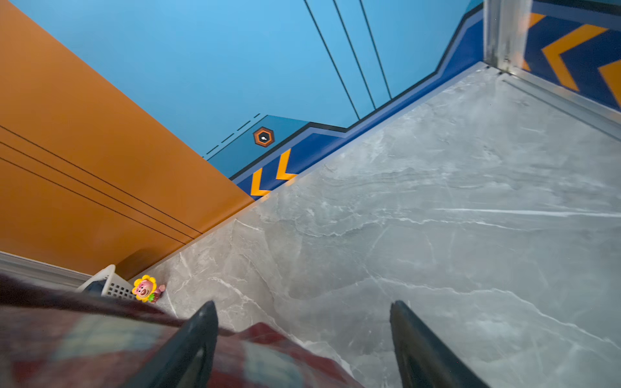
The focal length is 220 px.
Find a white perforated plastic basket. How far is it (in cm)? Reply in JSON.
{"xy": [117, 288], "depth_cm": 54.2}
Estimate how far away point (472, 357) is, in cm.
21.6
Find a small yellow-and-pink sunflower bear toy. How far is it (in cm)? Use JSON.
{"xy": [147, 293], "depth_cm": 53.3}
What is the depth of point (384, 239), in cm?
32.4
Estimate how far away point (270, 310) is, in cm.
36.6
